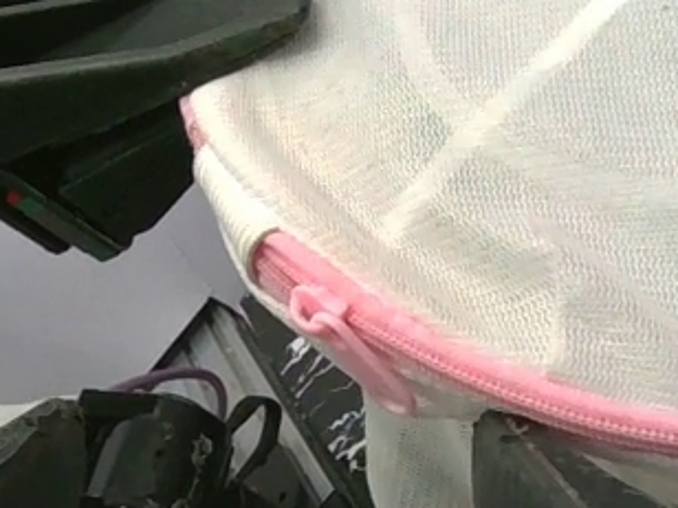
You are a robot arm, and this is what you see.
### How far back from the lens is the point at x=16, y=196?
The range from the camera to the point at x=16, y=196 is 21.4 cm.

### How far back from the lens is the point at x=419, y=366?
The range from the camera to the point at x=419, y=366 is 13.4 cm.

### How far back from the lens is the point at x=71, y=418?
The range from the camera to the point at x=71, y=418 is 14.0 cm.

### How far back from the lens is the point at x=258, y=117?
The range from the camera to the point at x=258, y=117 is 16.7 cm.

### How far back from the lens is the point at x=434, y=117?
The range from the camera to the point at x=434, y=117 is 15.1 cm.

### How far back from the lens is the point at x=516, y=113?
The range from the camera to the point at x=516, y=113 is 14.6 cm.

### How far does the point at x=419, y=304 lie from the point of view of this shot?
The estimated depth of the point at x=419, y=304 from the camera is 13.8 cm.

